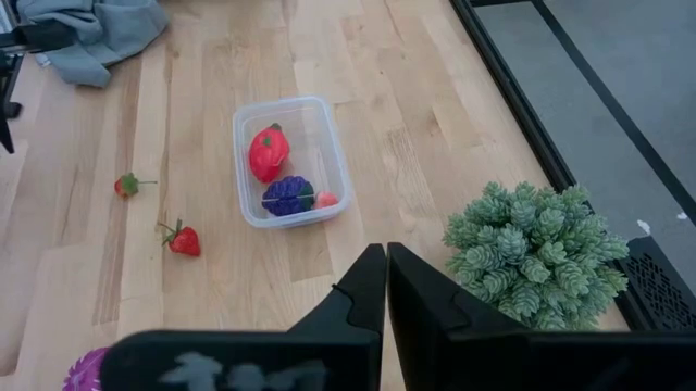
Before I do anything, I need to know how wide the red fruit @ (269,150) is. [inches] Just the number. 1.8
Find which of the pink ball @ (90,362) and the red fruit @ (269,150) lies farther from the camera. red fruit
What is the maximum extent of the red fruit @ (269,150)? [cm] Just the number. 7.0
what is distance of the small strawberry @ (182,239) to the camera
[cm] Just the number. 38.8
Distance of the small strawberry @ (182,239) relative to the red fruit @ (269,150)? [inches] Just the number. 5.5
